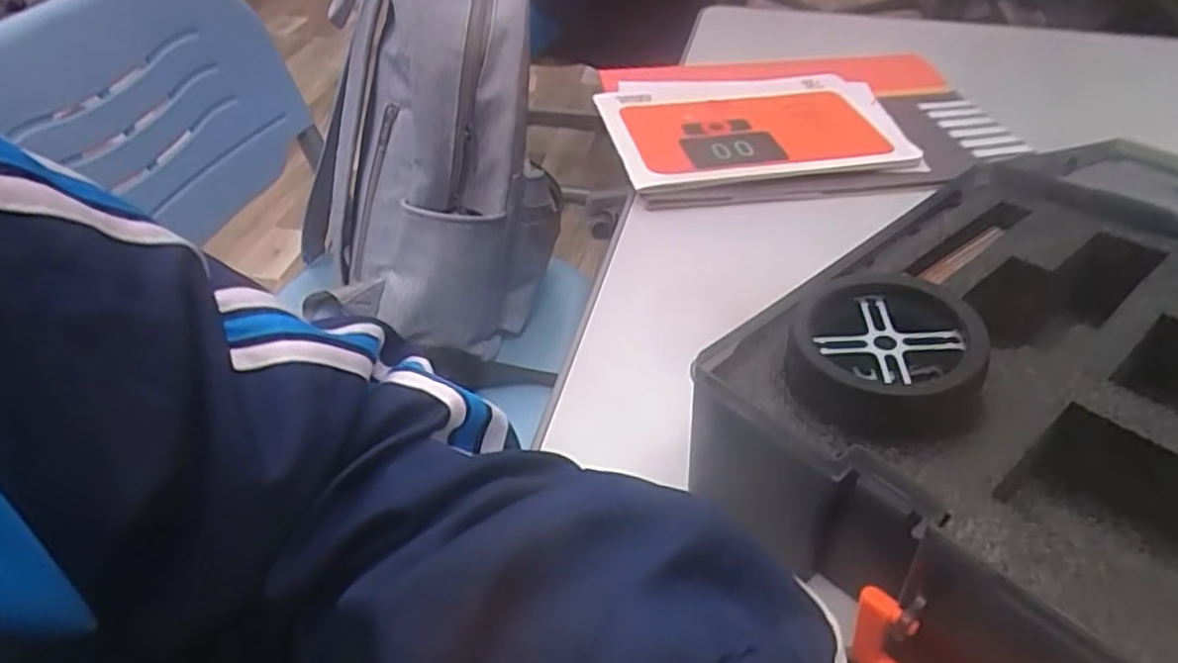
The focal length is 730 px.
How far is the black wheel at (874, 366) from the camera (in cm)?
25.8
